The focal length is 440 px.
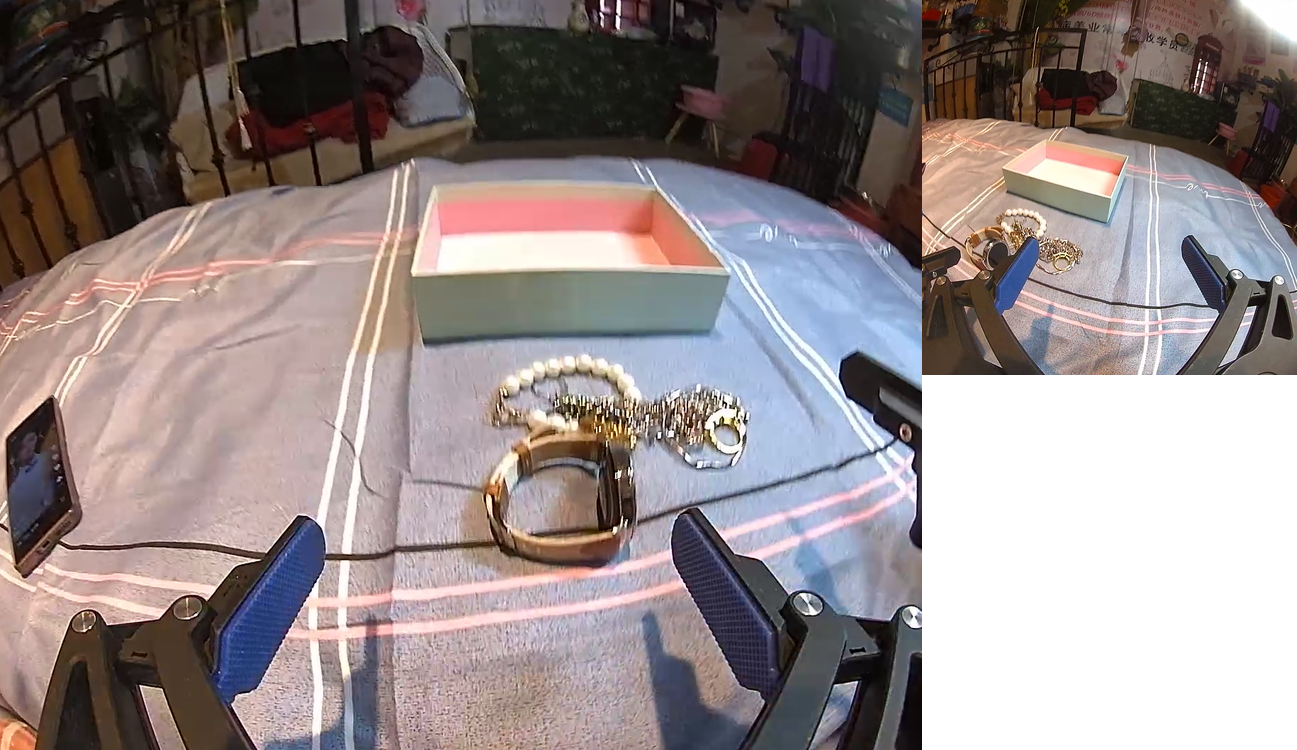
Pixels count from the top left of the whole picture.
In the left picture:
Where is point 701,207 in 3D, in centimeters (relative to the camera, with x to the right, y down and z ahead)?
(27.3, -19.8, 42.3)

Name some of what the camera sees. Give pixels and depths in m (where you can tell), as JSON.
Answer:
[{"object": "gold ring", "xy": [716, 435]}, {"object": "gold wristwatch", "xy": [559, 499], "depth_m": 0.185}, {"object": "black cable", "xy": [372, 555]}, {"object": "phone", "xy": [37, 480]}, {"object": "pearl bracelet", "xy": [569, 369]}, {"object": "empty pale green box", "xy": [569, 300], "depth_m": 0.255}]

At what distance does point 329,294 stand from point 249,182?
122.8 centimetres

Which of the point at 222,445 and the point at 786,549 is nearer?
the point at 786,549

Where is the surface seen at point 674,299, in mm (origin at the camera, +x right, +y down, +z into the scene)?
(133, -49, 249)

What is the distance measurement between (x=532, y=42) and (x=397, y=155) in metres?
1.397

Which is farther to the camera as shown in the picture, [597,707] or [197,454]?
[197,454]

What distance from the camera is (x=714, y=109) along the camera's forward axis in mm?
2091

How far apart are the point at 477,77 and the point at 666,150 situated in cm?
124.8

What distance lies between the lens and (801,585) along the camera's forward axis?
127mm

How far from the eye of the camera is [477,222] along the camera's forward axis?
372mm

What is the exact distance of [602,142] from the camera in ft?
7.694

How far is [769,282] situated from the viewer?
0.311 m

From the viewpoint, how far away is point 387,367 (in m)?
0.268

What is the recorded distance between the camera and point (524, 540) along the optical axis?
15.8cm

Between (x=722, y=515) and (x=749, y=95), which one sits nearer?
(x=722, y=515)

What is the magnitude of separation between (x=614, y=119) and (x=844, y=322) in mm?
2721

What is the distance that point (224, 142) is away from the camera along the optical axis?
4.273ft
